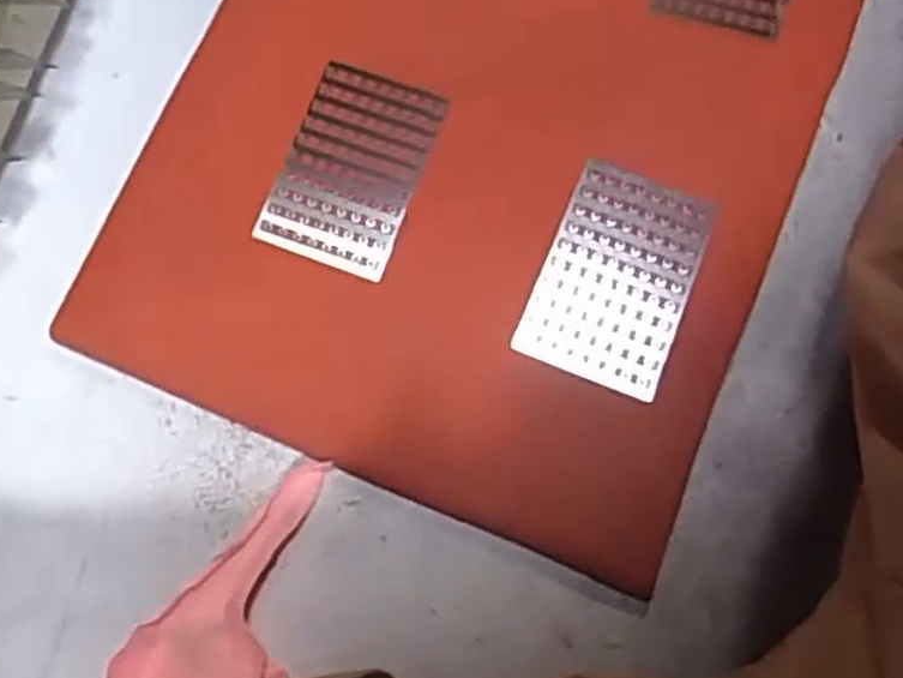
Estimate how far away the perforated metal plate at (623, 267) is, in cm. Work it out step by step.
Edge pixels: (654, 181), (575, 377)
Actual size ≈ 8.6 cm
Size in pixels = sqrt((654 - 575)^2 + (377 - 181)^2) = 211 px
Focal length ≈ 950 px
Distance from the camera = focal length * actual size / size in pixels = 950 * 8.6 / 211 = 38.7 cm
